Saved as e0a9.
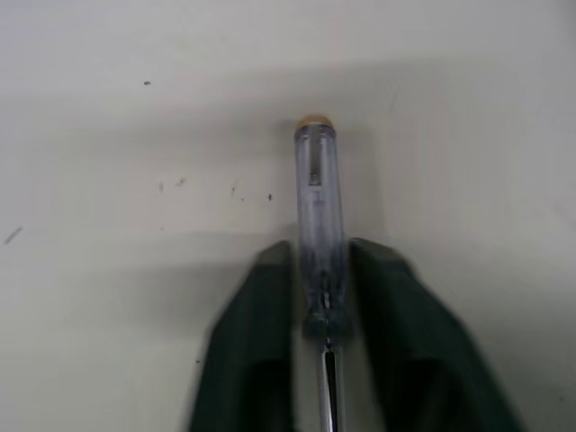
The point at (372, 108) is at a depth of 11.8 cm.
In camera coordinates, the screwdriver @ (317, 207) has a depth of 9.9 cm.
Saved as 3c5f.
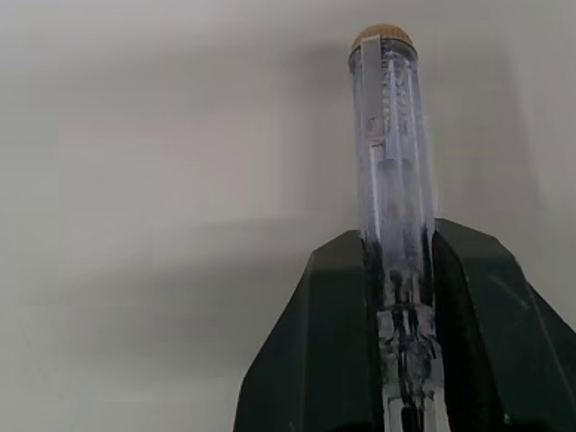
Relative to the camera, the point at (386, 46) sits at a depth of 10.7 cm.
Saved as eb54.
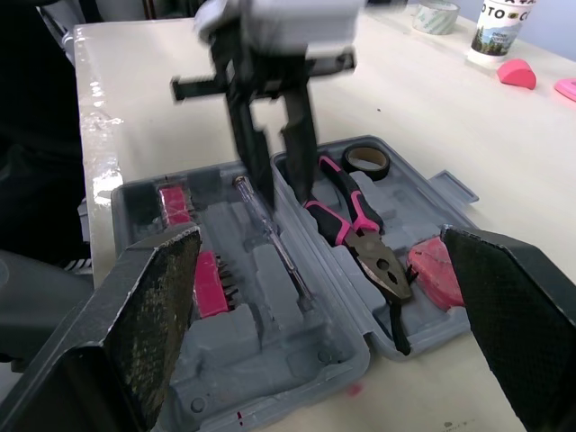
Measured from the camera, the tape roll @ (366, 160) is 32.1 cm away.
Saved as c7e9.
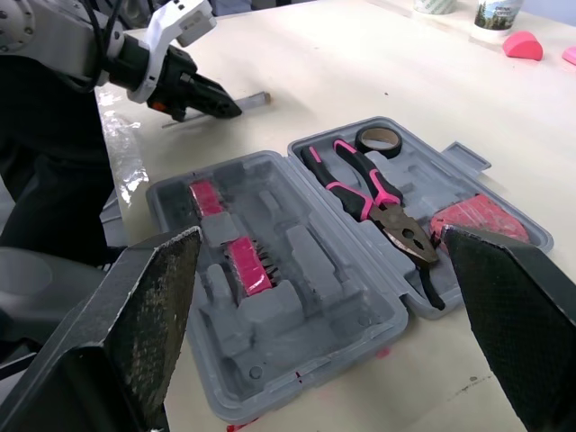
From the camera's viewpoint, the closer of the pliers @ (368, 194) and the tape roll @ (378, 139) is the pliers.
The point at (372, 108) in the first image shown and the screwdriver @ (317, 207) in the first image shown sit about 4.4 cm from each other.
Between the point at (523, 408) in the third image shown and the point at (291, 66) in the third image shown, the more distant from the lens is the point at (291, 66) in the third image shown.
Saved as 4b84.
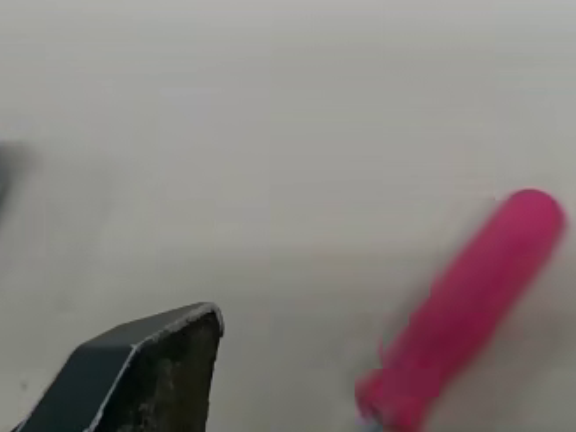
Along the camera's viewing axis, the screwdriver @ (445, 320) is 17.3 cm out.
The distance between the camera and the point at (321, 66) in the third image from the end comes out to 19.9 cm.
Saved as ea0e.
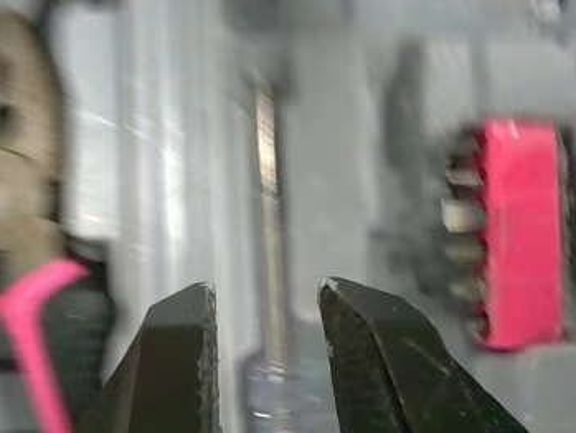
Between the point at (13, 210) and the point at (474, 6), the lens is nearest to the point at (13, 210).
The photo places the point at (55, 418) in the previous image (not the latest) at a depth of 6.5 cm.
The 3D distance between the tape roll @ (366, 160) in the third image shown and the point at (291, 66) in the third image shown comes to 15.5 cm.
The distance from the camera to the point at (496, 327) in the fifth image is 17.6 cm.
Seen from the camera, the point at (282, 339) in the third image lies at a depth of 20.0 cm.
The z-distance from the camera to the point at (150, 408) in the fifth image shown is 7.5 cm.
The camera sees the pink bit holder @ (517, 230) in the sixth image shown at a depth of 13.9 cm.
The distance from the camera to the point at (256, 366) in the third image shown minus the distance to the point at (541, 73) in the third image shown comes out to -33.7 cm.
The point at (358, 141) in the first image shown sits 11.4 cm from the camera.
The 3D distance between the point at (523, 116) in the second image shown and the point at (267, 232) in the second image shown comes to 5.6 cm.
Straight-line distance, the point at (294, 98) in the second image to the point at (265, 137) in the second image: 1.1 cm.
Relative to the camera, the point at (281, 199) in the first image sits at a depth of 11.0 cm.
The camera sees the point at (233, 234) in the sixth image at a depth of 13.6 cm.
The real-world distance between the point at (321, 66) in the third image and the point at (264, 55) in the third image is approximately 3.8 cm.
